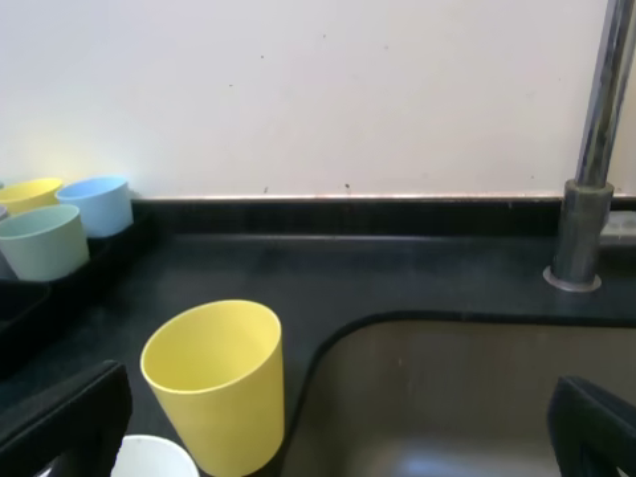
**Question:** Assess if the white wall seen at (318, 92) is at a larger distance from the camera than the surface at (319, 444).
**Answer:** yes

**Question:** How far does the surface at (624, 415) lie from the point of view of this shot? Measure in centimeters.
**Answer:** 7.1cm

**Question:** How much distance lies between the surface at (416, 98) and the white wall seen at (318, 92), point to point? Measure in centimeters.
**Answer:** 10.0cm

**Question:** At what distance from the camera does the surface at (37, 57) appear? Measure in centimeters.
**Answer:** 49.9cm

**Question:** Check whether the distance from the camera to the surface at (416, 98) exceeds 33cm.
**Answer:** yes

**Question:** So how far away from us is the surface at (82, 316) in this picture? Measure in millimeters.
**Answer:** 422mm

